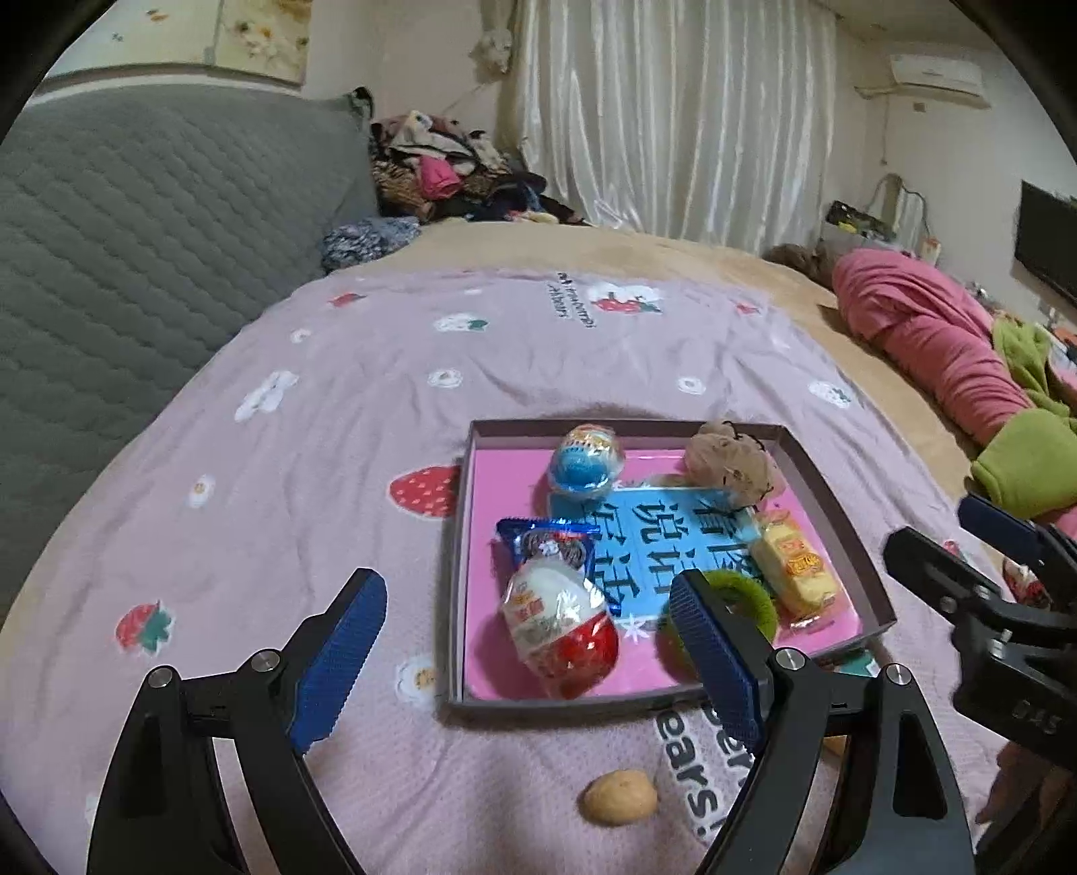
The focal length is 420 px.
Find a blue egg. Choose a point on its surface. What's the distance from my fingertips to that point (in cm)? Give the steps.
Where the fingertips would meet: at (531, 569), depth: about 13.1 cm
Blue egg: at (585, 458), depth: about 29.0 cm
Forward = object depth - fingertip depth = 29.0 - 13.1 = 15.9 cm
Right of the fingertips: about 3.8 cm
Down from the fingertips: about -3.7 cm
Straight-line distance = sqrt(forward^2 + right^2 + down^2) = sqrt(15.9^2 + 3.8^2 + (-3.7)^2) = 16.8 cm
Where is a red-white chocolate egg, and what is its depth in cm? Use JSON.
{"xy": [561, 633], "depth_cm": 18.0}
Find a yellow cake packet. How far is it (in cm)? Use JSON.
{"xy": [793, 569], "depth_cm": 23.7}
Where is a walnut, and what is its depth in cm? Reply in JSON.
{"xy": [619, 797], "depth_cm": 14.7}
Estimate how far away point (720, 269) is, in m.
0.998
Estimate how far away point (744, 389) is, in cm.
44.4
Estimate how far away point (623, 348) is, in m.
0.502
